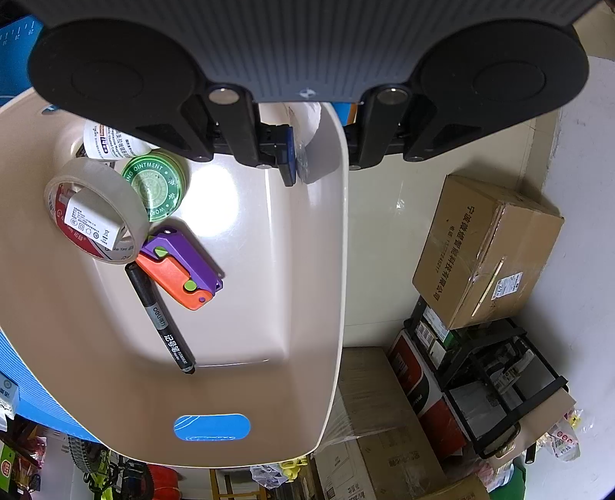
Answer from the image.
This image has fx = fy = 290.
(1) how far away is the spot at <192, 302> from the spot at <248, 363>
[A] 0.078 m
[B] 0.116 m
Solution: [B] 0.116 m
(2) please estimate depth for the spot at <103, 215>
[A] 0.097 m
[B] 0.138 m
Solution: [B] 0.138 m
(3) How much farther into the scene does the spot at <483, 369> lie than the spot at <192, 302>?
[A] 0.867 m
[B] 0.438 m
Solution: [B] 0.438 m
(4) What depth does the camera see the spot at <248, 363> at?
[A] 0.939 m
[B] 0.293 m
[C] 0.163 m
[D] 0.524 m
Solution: [B] 0.293 m
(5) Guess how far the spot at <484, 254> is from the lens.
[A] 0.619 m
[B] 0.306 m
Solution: [A] 0.619 m
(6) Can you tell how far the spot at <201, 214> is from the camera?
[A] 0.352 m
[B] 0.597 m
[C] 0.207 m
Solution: [C] 0.207 m
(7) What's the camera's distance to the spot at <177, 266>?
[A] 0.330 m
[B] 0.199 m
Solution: [B] 0.199 m
